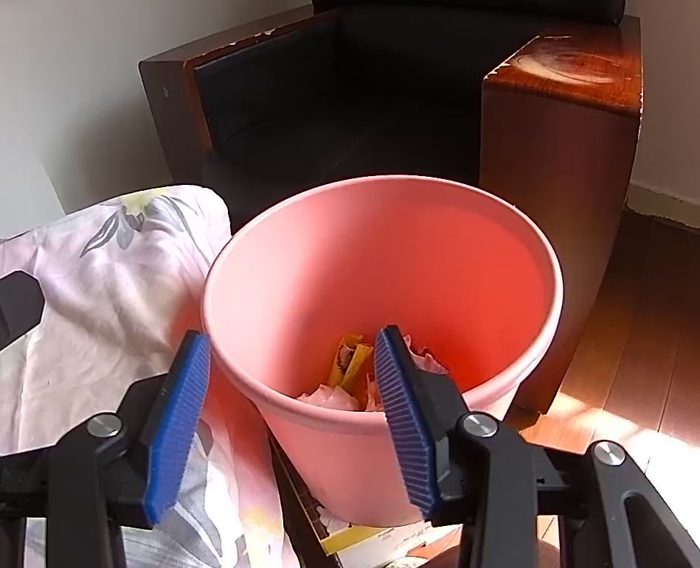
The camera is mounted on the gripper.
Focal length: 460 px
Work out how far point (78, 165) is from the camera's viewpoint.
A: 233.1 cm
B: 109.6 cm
B: 109.6 cm
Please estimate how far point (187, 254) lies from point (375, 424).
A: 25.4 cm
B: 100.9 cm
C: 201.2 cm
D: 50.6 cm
A: 25.4 cm
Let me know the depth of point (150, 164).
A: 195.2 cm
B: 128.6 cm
B: 128.6 cm
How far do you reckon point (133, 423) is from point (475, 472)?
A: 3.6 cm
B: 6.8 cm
B: 6.8 cm
